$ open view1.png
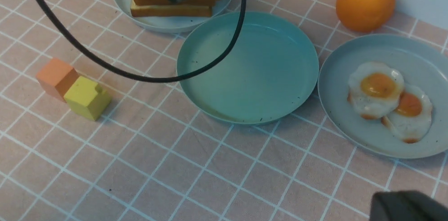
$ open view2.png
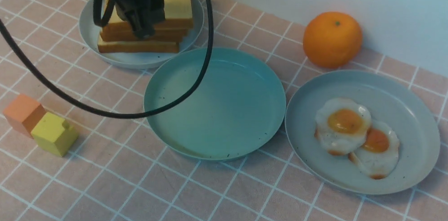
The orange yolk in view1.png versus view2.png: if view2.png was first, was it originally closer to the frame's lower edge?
Yes

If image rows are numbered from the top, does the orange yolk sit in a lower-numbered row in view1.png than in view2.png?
Yes

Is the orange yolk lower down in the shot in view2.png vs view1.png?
Yes

